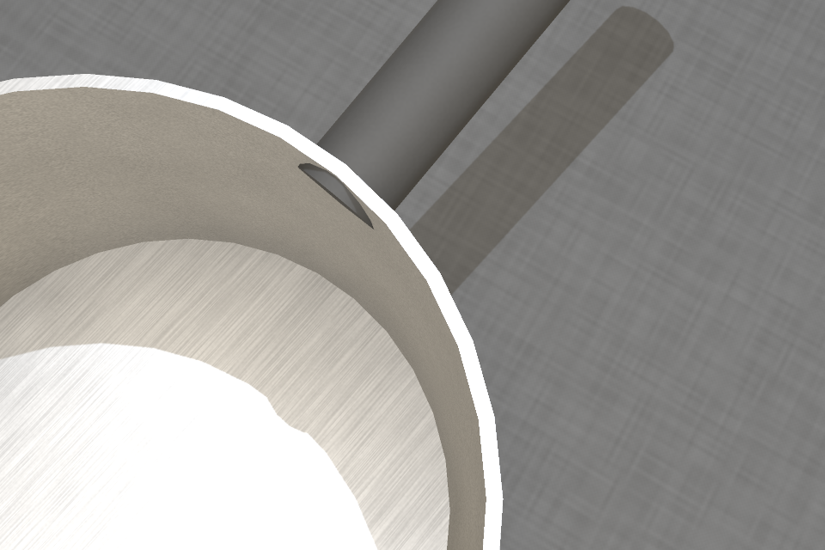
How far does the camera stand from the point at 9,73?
0.949 ft

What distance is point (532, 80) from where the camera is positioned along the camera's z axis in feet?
0.949

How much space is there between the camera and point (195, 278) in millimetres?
266

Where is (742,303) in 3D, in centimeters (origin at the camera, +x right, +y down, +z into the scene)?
(10.0, 0.9, 26.8)

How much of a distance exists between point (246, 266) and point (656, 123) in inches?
5.45

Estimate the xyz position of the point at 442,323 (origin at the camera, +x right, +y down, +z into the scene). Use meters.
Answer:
(0.006, 0.010, 0.175)

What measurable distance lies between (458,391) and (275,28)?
0.163m

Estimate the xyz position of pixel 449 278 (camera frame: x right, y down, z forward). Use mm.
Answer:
(11, 1, 270)

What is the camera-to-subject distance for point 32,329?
0.857 ft

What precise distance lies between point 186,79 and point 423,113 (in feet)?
0.450

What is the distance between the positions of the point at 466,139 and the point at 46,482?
16.1cm

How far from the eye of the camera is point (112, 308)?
263 mm

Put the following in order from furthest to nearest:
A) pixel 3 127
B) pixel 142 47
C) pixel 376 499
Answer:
1. pixel 142 47
2. pixel 376 499
3. pixel 3 127

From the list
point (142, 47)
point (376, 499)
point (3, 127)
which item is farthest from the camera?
point (142, 47)

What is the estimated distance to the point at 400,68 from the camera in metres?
0.181

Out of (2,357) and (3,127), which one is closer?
(3,127)

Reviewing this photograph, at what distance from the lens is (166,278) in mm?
266

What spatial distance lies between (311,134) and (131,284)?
7.3 centimetres

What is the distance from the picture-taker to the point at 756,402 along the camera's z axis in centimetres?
26.0

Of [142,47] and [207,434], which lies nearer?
[207,434]

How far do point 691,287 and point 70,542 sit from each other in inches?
7.68

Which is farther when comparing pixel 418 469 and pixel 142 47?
pixel 142 47

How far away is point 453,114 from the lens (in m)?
0.182
